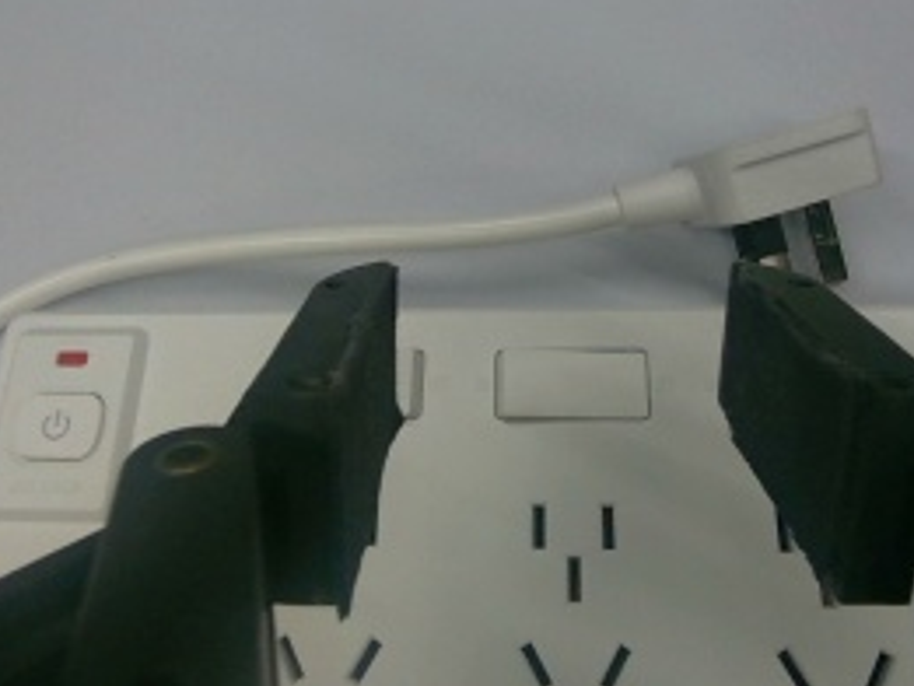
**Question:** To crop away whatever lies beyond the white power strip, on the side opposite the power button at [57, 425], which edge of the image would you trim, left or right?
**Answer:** Right.

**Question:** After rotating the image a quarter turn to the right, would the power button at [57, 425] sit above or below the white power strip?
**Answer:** Above.

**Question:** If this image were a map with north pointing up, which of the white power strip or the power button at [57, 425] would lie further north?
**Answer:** The power button.

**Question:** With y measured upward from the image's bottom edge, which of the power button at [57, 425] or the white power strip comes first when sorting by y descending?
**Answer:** The power button.

